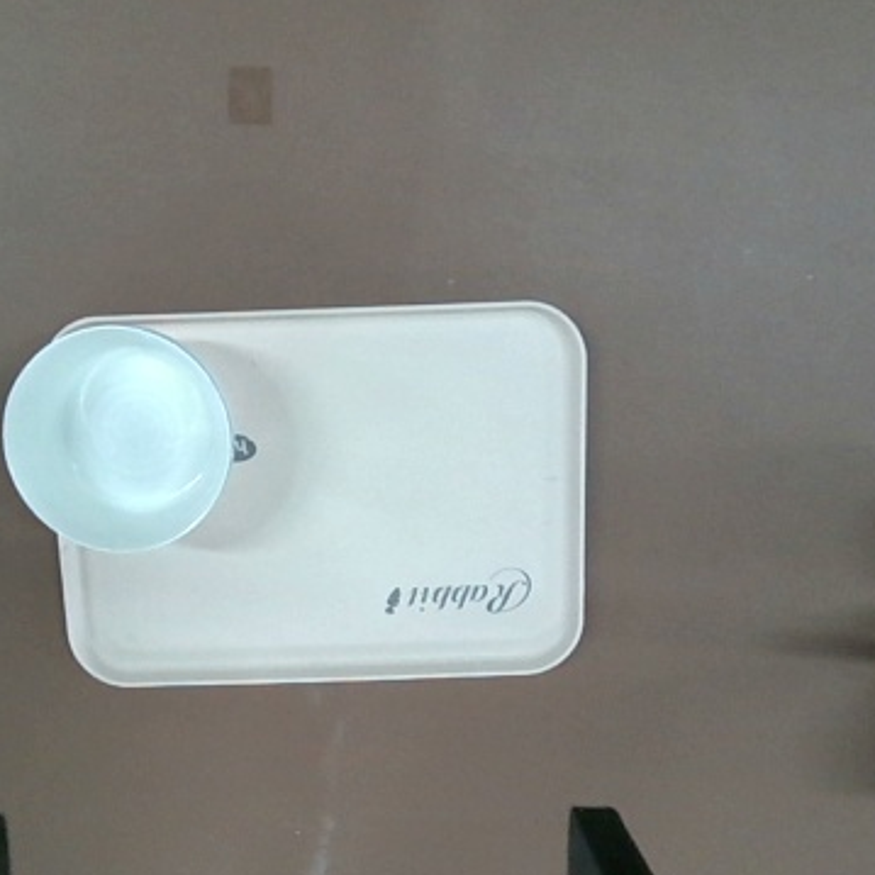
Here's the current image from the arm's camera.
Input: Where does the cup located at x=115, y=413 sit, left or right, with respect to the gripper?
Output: left
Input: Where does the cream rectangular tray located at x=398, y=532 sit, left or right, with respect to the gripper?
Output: right
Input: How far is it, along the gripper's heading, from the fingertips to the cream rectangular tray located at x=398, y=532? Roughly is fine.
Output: 0.39 meters
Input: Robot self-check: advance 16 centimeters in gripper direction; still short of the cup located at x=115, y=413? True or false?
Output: true
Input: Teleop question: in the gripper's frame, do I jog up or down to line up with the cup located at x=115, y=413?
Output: up
